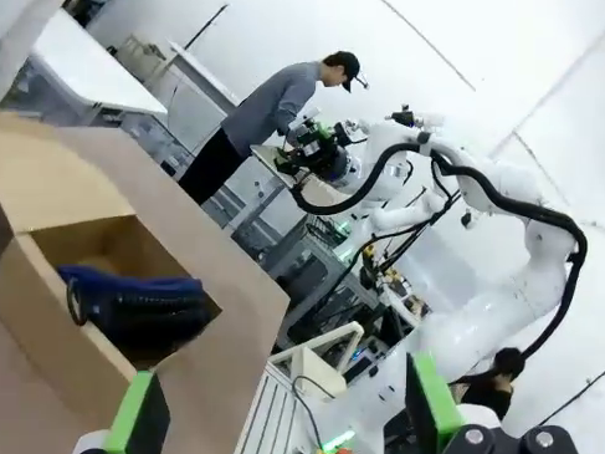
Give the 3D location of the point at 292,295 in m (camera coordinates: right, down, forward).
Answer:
(-0.063, 0.445, 2.913)

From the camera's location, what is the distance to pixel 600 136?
3.67m

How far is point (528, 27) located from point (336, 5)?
1835 mm

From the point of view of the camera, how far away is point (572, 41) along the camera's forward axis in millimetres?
3549

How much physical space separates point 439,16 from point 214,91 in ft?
7.22

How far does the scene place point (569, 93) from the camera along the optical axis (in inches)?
143.70

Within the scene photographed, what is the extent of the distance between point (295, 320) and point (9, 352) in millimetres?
2279

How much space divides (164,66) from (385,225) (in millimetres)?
2304

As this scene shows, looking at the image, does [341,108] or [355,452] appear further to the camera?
[341,108]

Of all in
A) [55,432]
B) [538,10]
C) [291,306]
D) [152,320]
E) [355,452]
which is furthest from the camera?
[538,10]

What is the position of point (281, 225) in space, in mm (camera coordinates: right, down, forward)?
(-178, -11, 3811)

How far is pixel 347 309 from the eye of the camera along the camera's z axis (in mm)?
2660

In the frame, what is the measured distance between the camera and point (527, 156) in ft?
12.56

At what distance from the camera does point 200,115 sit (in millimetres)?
3697

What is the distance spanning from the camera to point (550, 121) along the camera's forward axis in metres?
3.72

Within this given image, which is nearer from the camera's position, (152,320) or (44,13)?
(152,320)

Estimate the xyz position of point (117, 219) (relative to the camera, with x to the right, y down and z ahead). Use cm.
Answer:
(-24.0, -1.1, 55.2)

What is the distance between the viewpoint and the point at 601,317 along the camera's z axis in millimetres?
2687

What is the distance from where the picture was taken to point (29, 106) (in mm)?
2296

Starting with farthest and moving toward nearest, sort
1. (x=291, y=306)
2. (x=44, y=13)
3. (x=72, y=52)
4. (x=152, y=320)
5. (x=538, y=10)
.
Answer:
(x=538, y=10) > (x=291, y=306) > (x=72, y=52) > (x=44, y=13) > (x=152, y=320)

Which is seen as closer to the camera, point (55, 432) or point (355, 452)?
point (55, 432)

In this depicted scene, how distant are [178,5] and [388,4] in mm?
1975

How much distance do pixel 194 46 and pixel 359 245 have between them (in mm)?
2630
